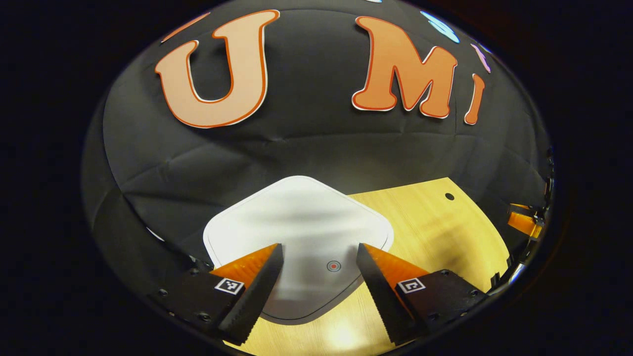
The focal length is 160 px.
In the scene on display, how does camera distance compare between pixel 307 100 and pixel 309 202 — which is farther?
pixel 307 100

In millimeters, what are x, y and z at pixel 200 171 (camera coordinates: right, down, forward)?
(-338, -32, 373)

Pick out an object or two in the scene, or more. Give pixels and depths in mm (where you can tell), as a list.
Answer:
- white garbage bin [296,222]
- wooden desktop [435,232]: 456 mm

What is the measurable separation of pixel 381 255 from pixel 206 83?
424 mm

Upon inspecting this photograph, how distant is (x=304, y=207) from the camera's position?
0.776ft

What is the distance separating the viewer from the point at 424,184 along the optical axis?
675 millimetres

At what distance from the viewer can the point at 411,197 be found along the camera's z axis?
0.62 metres

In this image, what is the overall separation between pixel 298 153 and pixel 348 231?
10.68 inches

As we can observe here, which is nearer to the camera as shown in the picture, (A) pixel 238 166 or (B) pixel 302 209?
(B) pixel 302 209

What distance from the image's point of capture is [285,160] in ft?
1.36

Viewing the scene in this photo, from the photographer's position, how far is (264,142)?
355 mm

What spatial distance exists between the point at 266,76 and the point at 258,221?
285mm

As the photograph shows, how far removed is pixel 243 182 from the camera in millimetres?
454

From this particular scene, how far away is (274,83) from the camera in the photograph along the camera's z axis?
24.4cm

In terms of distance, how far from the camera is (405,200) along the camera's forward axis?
60.9 cm

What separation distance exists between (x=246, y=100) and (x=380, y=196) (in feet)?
2.04

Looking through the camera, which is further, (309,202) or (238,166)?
(238,166)

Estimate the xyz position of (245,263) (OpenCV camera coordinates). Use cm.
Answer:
(-5.6, 7.5, 10.1)
